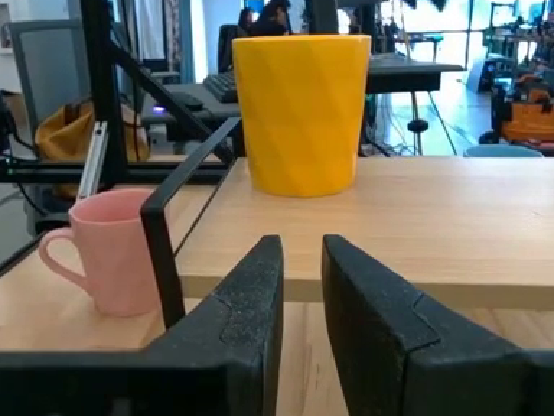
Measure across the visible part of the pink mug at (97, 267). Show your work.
Actual size ≈ 11.1 cm
Edge pixels: (93, 197), (101, 312)
Size in pixels = sqrt((101 - 93)^2 + (312 - 197)^2) = 115 px
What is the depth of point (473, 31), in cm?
418.6
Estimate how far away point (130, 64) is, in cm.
73.0
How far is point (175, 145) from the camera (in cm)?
102.7
